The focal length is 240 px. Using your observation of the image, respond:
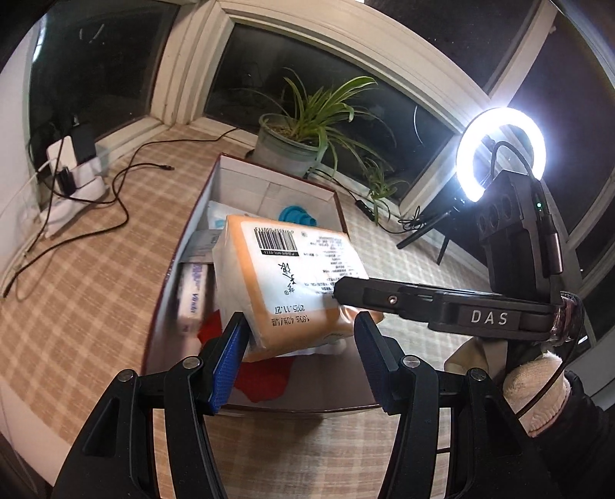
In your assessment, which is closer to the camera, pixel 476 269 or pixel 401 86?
pixel 401 86

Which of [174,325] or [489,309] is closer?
[489,309]

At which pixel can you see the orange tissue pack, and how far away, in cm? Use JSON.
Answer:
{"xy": [285, 284], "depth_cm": 13.5}

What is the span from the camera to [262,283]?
0.415ft

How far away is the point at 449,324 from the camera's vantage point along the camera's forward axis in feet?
0.301

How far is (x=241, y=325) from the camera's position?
0.351 ft

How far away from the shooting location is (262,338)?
0.360ft

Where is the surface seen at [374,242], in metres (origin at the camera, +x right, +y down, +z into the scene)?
(0.163, -0.034, 0.525)

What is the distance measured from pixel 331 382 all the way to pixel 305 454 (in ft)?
0.309

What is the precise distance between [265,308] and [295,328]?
1.9cm

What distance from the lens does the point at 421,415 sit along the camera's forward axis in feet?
0.160

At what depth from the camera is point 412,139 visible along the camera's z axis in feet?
1.706

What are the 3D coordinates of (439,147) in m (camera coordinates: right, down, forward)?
(0.372, -0.298, 0.519)

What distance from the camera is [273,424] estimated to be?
0.206 m

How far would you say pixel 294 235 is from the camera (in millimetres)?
163

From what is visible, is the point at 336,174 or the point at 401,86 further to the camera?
the point at 336,174

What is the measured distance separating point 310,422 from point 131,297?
0.254m

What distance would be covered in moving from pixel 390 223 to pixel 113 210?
2.076 feet
